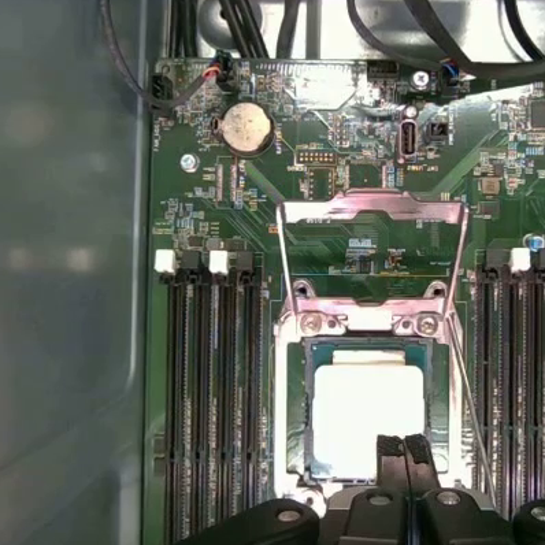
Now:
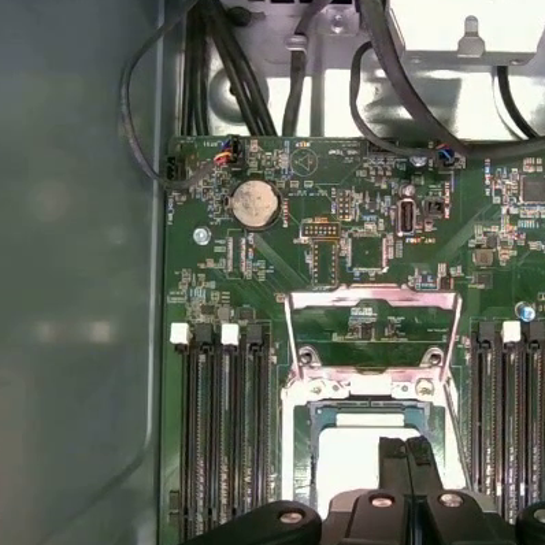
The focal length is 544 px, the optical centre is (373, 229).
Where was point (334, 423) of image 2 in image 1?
[331, 360]
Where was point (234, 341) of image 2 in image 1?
[224, 270]
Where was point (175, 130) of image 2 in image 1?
[162, 55]
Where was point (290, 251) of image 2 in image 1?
[284, 179]
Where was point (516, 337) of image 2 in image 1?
[525, 266]
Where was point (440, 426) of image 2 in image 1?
[444, 365]
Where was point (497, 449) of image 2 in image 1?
[505, 390]
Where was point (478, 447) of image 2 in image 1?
[484, 387]
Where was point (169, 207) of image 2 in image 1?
[155, 133]
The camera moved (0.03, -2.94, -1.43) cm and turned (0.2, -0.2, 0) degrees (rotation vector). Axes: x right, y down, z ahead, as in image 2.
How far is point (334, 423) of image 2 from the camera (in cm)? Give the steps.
Same point in image 1: (331, 360)
Lens distortion: small
Without the rotation = (331, 360) rotated by (-0.2, 0.2, 0) degrees = (333, 362)
Shift in y = 362 - 423 = -61 px
Pixels from centre = 362 - 229 = 133 px
Depth = (focal length * move down - pixels from centre * move ahead) / shift = (544 * (-2.94) - 133 * (-1.43)) / (-61) = (-1599.36 - (-190.19)) / (-61) = -1409.17 / (-61) = 23.1 cm
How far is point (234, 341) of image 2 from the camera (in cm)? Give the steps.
Same point in image 1: (224, 270)
Lens distortion: small
Without the rotation = (224, 270) rotated by (-0.2, 0.2, 0) degrees = (226, 272)
Shift in y = 272 - 341 = -69 px
Pixels from centre = 272 - 229 = 43 px
Depth = (focal length * move down - pixels from centre * move ahead) / shift = (544 * (-2.94) - 43 * (-1.43)) / (-69) = (-1599.36 - (-61.49)) / (-69) = -1537.87 / (-69) = 22.3 cm
